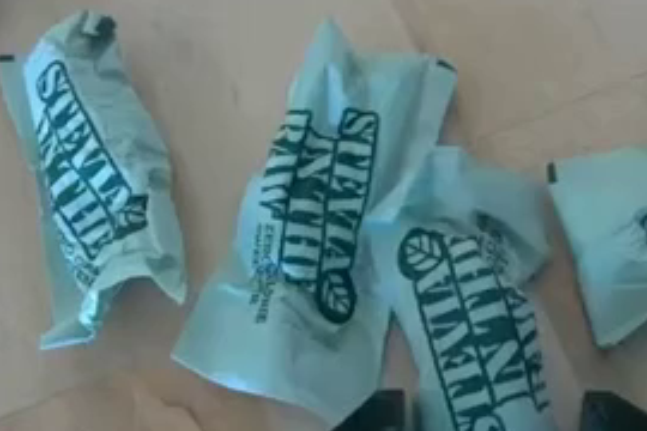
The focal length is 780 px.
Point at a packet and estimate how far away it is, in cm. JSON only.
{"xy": [97, 154], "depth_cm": 11.2}
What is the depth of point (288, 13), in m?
0.131
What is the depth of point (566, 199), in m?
0.114
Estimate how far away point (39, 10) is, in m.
0.132
